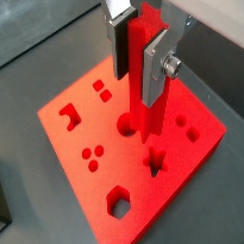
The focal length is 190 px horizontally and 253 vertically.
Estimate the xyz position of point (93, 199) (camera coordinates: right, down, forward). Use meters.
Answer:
(-0.040, 0.081, 0.261)

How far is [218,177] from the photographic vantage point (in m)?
0.306

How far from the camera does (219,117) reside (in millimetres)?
354

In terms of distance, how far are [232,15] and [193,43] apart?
0.339 meters

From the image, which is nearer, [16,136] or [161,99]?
[161,99]

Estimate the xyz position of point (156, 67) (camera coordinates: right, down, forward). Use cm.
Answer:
(2.2, -2.7, 12.0)

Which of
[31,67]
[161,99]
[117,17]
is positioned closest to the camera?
[117,17]

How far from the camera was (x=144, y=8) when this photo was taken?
14.0cm

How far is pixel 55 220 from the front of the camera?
0.302 meters

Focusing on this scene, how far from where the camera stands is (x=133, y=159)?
28.1 cm

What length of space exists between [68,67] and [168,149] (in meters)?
0.289

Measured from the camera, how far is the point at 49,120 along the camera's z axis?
1.062 ft

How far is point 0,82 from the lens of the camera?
44.5 cm

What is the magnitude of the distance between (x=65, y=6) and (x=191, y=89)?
0.374m

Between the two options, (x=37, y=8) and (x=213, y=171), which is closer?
(x=213, y=171)

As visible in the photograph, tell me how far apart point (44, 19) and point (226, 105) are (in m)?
0.468

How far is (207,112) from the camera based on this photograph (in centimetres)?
30.3

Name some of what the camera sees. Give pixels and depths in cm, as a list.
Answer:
- flat red block (187,160): 27.3 cm
